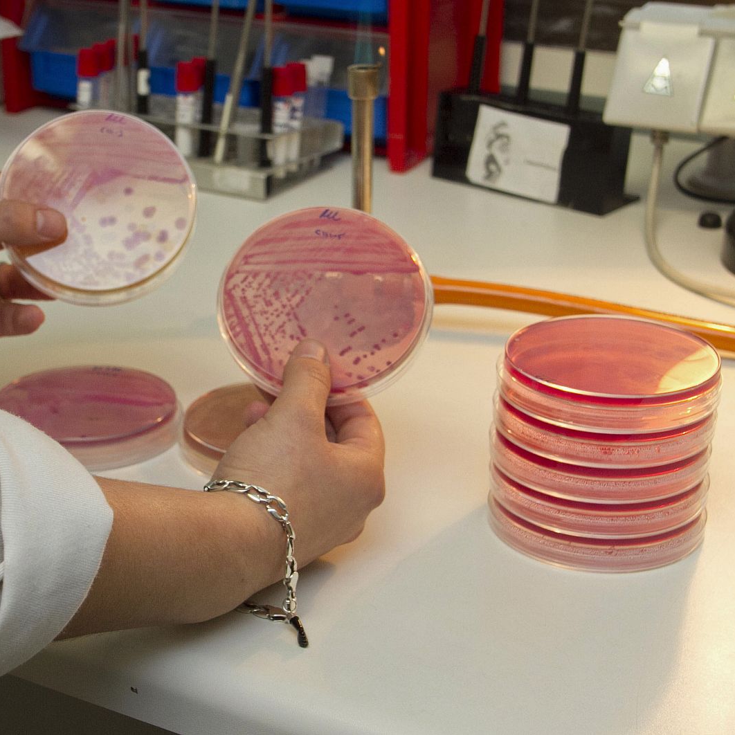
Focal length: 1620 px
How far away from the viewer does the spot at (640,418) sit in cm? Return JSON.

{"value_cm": 62.9}

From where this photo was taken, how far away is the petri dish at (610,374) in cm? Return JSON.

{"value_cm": 68.6}

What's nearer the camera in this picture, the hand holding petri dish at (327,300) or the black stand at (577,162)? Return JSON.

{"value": "hand holding petri dish"}

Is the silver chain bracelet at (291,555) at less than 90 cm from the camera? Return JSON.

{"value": true}

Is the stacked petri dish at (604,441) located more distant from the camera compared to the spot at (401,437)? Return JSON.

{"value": false}

